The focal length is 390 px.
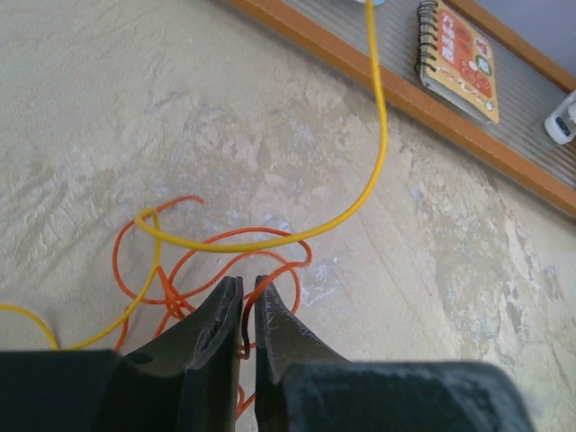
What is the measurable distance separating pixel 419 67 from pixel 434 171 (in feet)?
0.27

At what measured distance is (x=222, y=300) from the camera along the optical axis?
0.366ft

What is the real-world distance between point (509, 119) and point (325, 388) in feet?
1.29

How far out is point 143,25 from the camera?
8.85 inches

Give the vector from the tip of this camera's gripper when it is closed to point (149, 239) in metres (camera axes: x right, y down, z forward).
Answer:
(-0.051, -0.015, 0.036)

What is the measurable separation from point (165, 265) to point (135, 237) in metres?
0.02

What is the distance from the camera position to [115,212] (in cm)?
18.0

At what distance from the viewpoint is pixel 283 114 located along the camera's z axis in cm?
25.3

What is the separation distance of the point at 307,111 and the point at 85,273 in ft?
0.56

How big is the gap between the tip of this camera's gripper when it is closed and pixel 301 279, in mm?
72

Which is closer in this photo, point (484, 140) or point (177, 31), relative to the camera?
point (177, 31)

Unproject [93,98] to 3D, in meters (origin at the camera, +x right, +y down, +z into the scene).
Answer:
(-0.101, -0.061, 0.194)

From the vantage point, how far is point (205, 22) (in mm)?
249

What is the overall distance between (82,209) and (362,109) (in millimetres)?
206

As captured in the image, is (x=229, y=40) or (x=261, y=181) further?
(x=229, y=40)

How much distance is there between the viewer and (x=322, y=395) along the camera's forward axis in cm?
3.1

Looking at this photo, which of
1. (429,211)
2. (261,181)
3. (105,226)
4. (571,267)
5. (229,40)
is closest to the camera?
(105,226)

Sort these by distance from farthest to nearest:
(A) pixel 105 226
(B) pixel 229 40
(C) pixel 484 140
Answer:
(C) pixel 484 140, (B) pixel 229 40, (A) pixel 105 226

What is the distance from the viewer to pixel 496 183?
34.1cm

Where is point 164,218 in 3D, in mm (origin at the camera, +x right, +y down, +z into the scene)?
(-62, 1, 190)

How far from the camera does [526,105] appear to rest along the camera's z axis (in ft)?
1.26

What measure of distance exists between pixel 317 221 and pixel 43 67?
16.7 cm

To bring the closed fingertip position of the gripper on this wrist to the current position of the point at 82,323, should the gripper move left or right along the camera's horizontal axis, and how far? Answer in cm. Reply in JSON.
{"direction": "left", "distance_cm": 7.1}

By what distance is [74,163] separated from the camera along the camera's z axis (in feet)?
0.59

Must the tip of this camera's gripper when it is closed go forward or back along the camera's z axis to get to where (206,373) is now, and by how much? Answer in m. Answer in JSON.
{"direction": "back", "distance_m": 0.081}

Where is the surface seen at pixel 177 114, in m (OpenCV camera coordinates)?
(-0.062, -0.057, 0.215)
